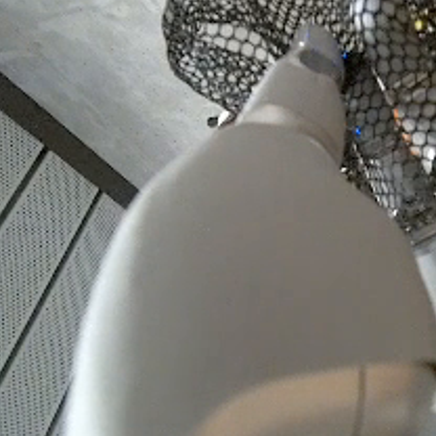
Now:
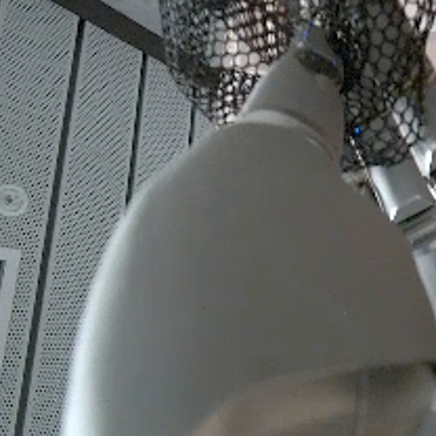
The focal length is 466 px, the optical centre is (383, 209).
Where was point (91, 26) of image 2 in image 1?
[53, 155]
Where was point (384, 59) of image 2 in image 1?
moved
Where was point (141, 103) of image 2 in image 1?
[77, 240]
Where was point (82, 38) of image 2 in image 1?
[40, 164]
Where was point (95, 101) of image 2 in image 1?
[25, 231]
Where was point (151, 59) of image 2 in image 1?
[106, 197]
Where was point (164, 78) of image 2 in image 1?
[112, 218]
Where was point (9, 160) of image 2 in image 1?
out of view
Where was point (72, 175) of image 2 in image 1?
out of view
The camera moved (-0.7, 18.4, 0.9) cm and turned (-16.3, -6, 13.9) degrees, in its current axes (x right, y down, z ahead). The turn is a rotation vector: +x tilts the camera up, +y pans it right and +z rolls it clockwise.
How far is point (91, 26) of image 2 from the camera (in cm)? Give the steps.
Same point in image 1: (53, 155)
Lens distortion: small, but non-square pixels can throw off triangulation
Estimated depth ≈ 136.5 cm
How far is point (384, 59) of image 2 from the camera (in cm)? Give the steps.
Same point in image 1: it moved, so can't triangulate
Estimated depth ≈ 11.8 cm
